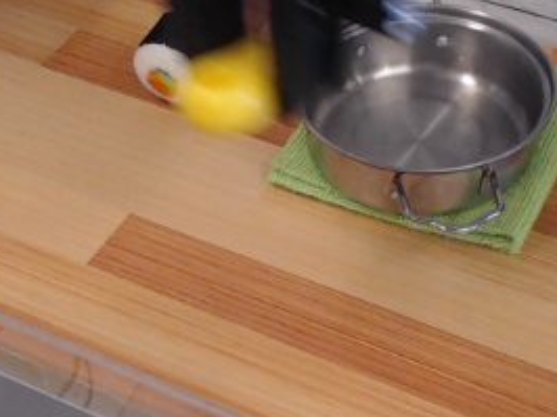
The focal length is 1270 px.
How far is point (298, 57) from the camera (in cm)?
36.7
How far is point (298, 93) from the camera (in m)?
0.38
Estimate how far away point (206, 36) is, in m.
0.40
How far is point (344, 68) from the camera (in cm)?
39.2
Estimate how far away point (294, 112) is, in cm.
38.4
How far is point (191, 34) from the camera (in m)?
0.39
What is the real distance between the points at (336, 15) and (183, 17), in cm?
5.2
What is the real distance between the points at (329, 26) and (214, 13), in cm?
4.9
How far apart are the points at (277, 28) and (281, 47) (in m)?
0.006
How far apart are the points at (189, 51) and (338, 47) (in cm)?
4.7
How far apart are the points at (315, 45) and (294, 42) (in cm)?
0.6
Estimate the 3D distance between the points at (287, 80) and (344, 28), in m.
0.02
